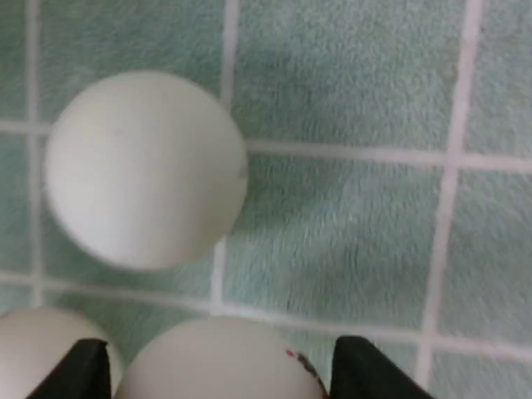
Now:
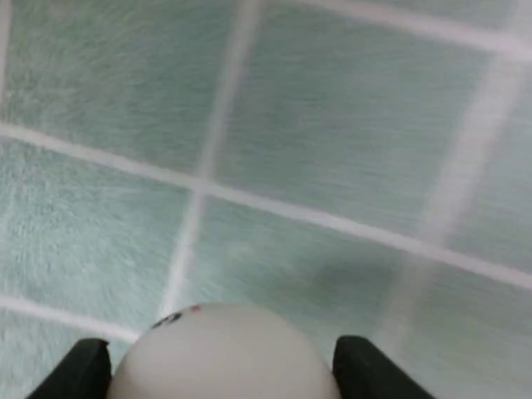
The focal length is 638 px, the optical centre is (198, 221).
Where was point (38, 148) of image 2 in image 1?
out of view
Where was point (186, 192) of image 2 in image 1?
[28, 289]
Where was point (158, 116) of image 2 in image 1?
out of view
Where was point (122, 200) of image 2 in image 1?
out of view
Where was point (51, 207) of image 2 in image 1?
out of view
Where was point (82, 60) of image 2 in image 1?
out of view
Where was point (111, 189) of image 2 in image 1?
out of view
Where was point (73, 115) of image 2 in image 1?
out of view
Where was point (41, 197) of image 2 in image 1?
out of view
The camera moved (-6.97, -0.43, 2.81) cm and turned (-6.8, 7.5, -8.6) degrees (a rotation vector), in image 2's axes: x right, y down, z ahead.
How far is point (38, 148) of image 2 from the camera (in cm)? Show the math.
Same point in image 1: out of view, so can't triangulate
Depth ≈ 14.9 cm
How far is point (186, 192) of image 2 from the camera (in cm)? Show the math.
Same point in image 1: (28, 289)
Lens distortion: small
Without the rotation = (28, 289) rotated by (6.8, -7.5, 8.6) degrees = (-67, 181)
Shift in x = -67 − 186 = -253 px
Pixels from centre = -67 − 198 = -265 px
Depth = (focal length × move right − pixels from centre × move ahead) ÷ shift = (638 × (-6.97) − (-265) × 2.81) ÷ (-253) = (-4446.86 − (-744.65)) ÷ (-253) = -3702.21 ÷ (-253) = 14.6 cm
